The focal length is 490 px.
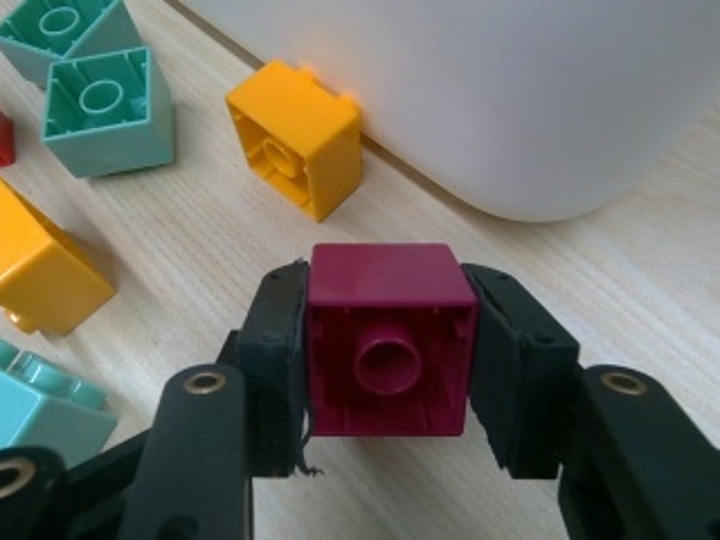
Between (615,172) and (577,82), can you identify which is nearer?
(577,82)

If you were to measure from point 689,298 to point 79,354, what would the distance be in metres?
0.166

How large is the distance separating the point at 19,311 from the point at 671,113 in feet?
0.487

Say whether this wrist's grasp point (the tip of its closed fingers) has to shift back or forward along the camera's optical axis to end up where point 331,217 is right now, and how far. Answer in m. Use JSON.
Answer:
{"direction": "forward", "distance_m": 0.035}

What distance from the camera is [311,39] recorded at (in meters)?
0.127

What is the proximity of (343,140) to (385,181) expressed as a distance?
2.9cm

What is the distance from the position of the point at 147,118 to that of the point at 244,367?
9.6cm

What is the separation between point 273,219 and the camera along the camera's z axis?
14.7cm

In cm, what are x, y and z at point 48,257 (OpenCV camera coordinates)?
(-7.4, -0.3, 11.2)

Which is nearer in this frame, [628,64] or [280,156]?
[628,64]

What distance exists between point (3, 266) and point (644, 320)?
0.523ft

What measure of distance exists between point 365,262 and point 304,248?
5.0cm

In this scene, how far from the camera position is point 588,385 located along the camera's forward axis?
0.068 metres

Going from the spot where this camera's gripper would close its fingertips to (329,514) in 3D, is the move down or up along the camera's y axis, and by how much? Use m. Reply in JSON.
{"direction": "down", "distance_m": 0.051}

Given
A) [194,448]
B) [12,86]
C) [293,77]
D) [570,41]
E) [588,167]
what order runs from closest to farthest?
[194,448]
[570,41]
[588,167]
[293,77]
[12,86]

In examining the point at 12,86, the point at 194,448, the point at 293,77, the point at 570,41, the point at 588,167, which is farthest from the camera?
the point at 12,86

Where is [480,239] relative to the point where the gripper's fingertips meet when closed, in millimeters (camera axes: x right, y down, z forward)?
(30, -15, 31)

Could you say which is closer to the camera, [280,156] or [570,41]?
[570,41]

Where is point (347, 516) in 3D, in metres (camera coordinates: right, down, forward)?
(-0.003, 0.057, 0.113)

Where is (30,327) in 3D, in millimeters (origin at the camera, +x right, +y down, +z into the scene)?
(-87, 15, 125)

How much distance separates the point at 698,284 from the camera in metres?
0.136

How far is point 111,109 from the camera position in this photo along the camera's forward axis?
140mm

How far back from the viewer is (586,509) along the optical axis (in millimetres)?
67

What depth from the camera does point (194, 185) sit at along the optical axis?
6.02 inches

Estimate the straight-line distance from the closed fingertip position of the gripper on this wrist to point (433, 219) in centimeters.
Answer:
4.3

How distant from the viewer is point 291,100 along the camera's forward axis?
0.417 ft

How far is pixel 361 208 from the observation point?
0.487 feet
